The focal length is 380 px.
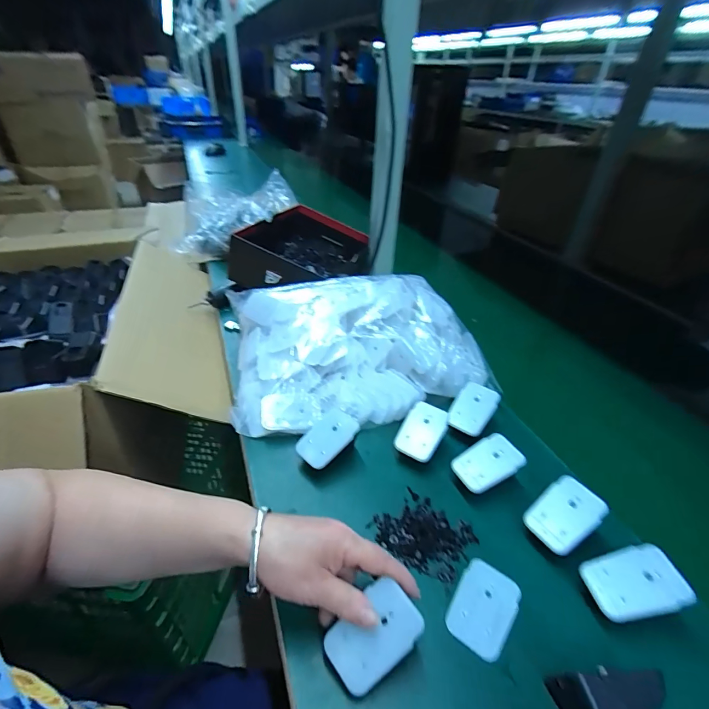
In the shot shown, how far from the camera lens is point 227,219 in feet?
2.917

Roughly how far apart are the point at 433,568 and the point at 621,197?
2.819 feet

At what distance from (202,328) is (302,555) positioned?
0.734 meters

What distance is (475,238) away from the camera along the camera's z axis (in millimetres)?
1231

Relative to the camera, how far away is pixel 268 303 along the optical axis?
1.883 ft

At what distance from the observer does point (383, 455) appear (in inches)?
18.02

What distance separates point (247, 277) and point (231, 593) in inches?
32.43

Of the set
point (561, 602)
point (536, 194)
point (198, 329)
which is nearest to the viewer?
point (561, 602)

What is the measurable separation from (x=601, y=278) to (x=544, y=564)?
816 millimetres

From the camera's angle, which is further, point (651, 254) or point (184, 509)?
point (651, 254)

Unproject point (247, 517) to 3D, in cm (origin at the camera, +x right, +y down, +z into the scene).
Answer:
(-8.3, 12.7, 29.6)

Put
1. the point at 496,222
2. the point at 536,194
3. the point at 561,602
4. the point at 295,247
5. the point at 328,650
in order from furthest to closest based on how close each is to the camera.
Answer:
1. the point at 496,222
2. the point at 536,194
3. the point at 295,247
4. the point at 561,602
5. the point at 328,650

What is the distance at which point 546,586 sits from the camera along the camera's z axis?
0.341 meters

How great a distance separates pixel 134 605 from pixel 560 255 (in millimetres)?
1205

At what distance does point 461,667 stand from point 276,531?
0.177 meters

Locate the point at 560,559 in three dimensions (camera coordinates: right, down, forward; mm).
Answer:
(193, 193, 358)

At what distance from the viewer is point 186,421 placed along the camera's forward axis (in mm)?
625

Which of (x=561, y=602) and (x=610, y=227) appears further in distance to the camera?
(x=610, y=227)

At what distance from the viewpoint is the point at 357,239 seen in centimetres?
81.1

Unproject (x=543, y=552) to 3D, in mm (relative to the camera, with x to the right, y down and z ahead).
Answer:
(181, 189, 364)

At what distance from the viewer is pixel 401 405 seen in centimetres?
49.7

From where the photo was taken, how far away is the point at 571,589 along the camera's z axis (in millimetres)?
339

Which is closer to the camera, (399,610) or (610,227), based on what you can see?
(399,610)
